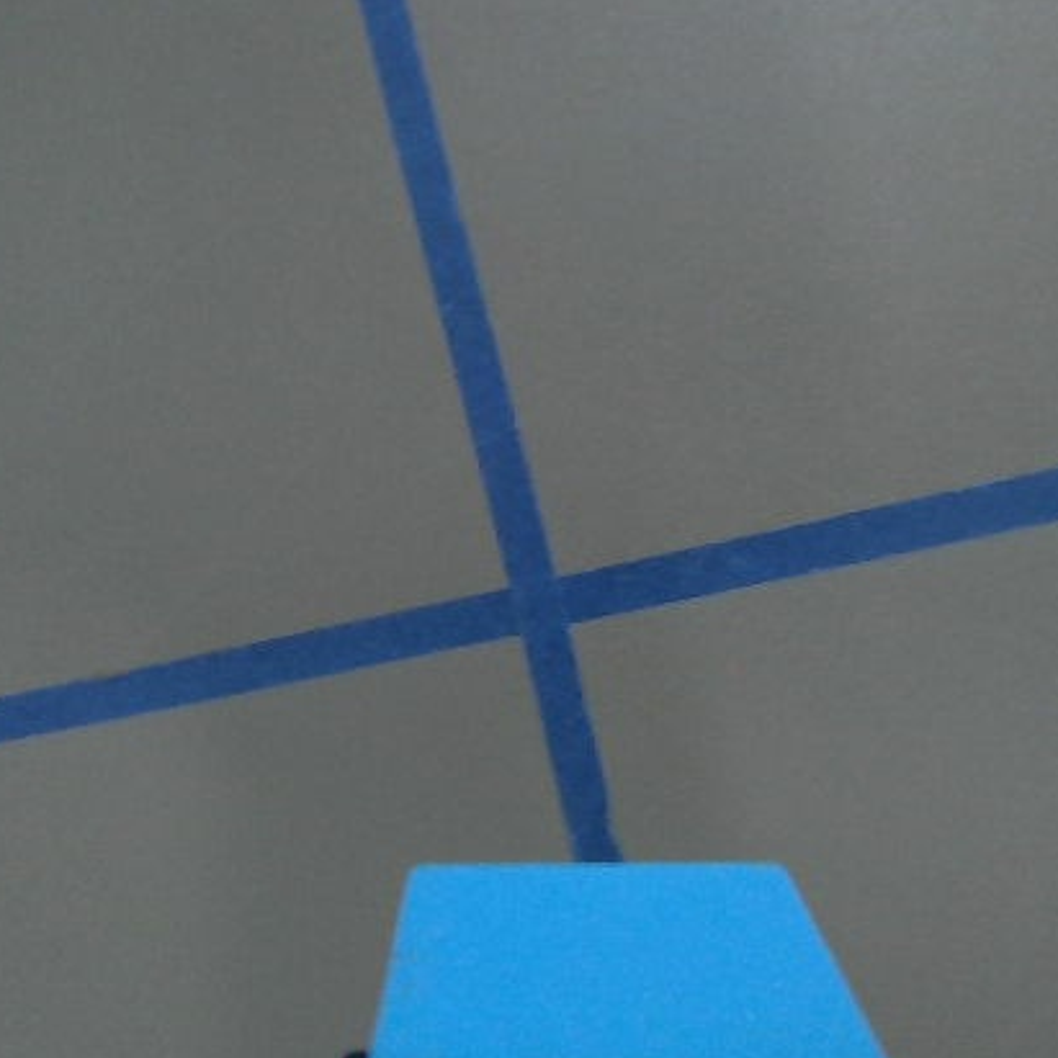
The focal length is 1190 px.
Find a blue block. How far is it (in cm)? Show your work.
Pixel: (536, 971)
Opposite edges: (389, 975), (840, 975)
Span in the image = 840 - 389 = 451 px
Actual span: about 4.8 cm
Depth = focal length * actual span / span in the image = 1190 * 4.8 / 451 = 12.7 cm
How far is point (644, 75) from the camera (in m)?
0.254
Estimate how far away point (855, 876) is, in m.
0.240
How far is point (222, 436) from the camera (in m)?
0.268
